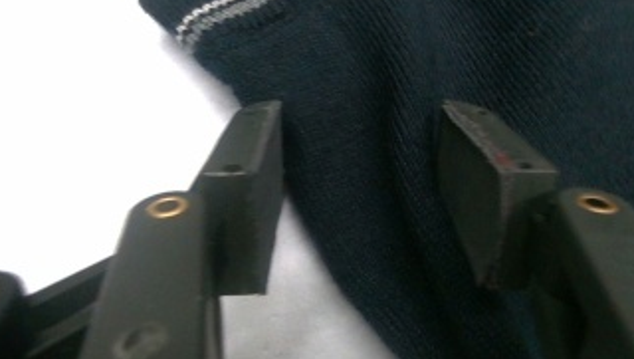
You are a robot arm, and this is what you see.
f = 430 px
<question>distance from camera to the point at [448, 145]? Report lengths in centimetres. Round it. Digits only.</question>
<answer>10</answer>
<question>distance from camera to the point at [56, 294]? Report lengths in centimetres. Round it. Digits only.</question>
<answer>7</answer>
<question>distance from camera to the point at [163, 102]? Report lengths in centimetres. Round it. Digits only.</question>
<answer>13</answer>
